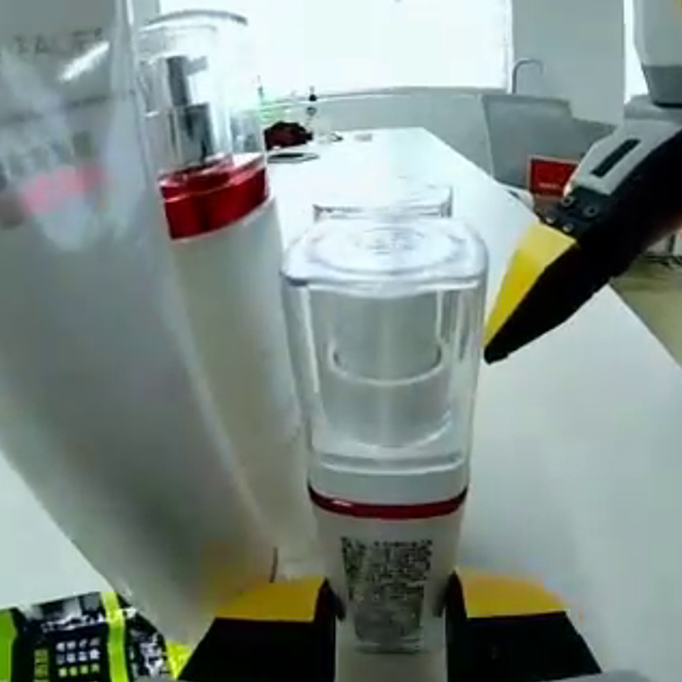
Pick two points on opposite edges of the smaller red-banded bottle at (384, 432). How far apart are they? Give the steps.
Physical size ≈ 2.5 cm
Edge pixels: (308, 432), (470, 432)
Size in pixels = 470 - 308 = 162 px
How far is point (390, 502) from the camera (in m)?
0.070
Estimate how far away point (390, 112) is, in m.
2.008
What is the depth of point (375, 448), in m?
0.067
